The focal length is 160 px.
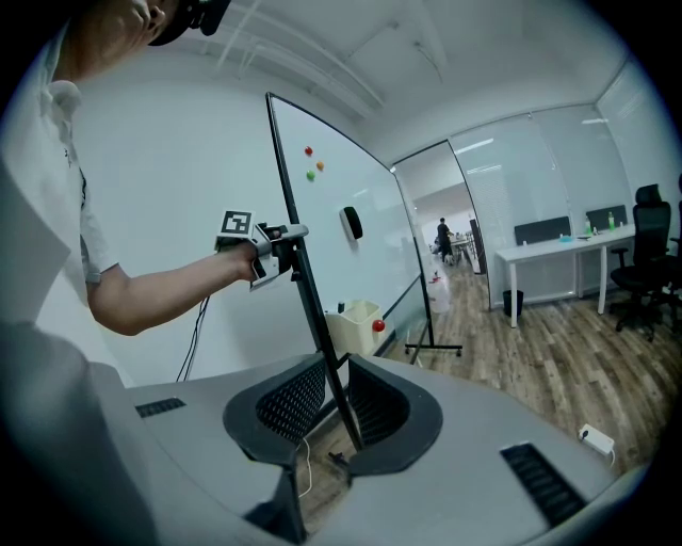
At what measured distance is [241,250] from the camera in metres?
0.266

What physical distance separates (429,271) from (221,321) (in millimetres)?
2716

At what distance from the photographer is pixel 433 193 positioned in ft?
6.804

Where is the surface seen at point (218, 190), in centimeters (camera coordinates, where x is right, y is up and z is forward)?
(-69.1, 46.7, 73.5)

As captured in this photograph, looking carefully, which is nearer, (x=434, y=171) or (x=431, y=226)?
(x=434, y=171)

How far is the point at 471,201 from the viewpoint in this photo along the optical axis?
158.1cm

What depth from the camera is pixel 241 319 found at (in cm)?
76.3

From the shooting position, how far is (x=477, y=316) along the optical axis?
5.442 ft

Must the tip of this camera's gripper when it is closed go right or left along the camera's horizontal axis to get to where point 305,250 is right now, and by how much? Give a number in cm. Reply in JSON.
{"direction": "left", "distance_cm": 8.0}

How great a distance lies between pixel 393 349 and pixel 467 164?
242.6 centimetres

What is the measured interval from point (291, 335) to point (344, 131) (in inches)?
99.11

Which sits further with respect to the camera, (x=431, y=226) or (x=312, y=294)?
(x=431, y=226)

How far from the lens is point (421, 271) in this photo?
1353 millimetres

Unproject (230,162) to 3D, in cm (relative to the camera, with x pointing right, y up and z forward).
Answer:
(-68.8, 69.0, 78.4)

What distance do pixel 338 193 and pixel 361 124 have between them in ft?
8.645

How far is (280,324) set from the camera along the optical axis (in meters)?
0.931

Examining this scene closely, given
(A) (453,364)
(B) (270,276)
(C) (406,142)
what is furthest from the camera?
(C) (406,142)

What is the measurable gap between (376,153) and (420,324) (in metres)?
2.604

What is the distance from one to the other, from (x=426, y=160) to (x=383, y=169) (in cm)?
142.8

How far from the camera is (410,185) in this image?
210.4cm

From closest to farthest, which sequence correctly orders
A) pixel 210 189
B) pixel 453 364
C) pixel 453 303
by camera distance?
pixel 210 189 < pixel 453 364 < pixel 453 303

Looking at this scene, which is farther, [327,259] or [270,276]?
[327,259]

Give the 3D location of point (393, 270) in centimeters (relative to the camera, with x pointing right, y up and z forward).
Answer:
(28.6, 1.0, 83.6)

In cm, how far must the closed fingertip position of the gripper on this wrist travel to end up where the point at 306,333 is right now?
104.1

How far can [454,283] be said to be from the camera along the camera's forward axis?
301.6 centimetres

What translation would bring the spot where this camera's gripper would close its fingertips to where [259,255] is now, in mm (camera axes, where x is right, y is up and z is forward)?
(-141, 84, 171)

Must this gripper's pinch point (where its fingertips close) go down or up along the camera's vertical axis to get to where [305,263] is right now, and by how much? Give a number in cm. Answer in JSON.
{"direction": "up", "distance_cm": 7.3}
